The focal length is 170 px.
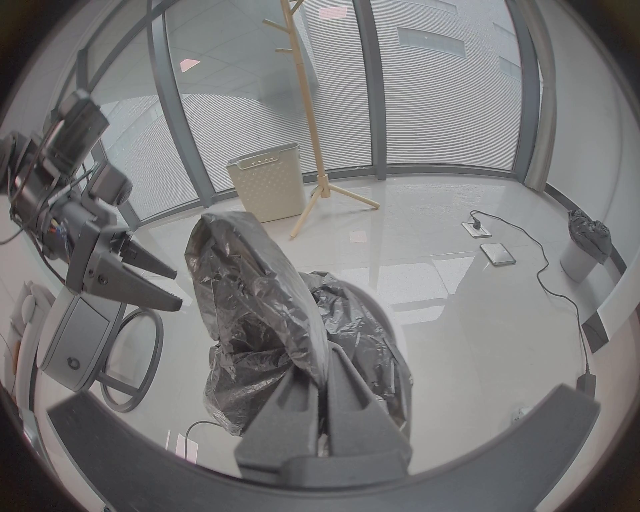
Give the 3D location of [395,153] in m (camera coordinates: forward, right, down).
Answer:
(1.114, 0.564, -0.767)

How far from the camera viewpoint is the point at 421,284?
49.0 cm

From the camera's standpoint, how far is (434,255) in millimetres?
566

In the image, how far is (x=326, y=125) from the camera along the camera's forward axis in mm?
1041

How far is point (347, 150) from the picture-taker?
1.155m

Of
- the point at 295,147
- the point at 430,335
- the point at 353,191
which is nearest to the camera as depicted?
the point at 430,335

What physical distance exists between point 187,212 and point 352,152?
1.600 metres

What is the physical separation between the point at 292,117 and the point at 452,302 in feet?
4.537

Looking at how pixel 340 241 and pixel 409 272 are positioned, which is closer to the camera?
pixel 409 272

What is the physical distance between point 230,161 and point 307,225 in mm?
559

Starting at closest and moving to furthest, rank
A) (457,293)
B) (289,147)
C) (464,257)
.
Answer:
(457,293), (464,257), (289,147)

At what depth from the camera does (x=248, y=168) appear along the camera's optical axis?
725 millimetres

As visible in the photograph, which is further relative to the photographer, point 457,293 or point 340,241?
point 340,241

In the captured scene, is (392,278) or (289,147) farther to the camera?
(289,147)

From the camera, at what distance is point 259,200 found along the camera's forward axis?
0.847 meters

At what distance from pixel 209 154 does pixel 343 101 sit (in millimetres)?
1146

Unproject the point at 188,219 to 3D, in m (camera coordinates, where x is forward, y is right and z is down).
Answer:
(1.255, -1.141, -0.314)

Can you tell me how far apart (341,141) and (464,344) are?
133.6 centimetres

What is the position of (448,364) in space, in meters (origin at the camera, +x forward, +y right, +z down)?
(0.309, 0.305, 0.257)

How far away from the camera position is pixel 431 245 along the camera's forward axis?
60.4 cm

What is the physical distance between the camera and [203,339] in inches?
18.06

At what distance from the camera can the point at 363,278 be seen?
552mm

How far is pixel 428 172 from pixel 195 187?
1.924 m
